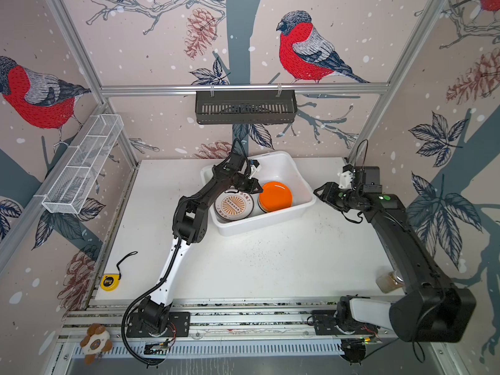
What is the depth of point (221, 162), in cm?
90.2
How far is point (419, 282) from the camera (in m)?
0.414
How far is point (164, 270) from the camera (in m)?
0.675
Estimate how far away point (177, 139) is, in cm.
116.5
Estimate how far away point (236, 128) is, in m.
1.136
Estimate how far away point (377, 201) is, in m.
0.549
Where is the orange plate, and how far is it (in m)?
(274, 195), 1.026 m
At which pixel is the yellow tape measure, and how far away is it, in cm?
(108, 282), 82.1 cm
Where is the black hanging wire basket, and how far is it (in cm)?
(218, 108), 95.5 cm
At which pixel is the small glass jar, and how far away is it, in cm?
(392, 280), 75.8 cm
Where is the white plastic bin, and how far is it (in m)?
(282, 166), 1.119 m
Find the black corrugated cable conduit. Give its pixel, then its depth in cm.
(152, 290), 66.0 cm
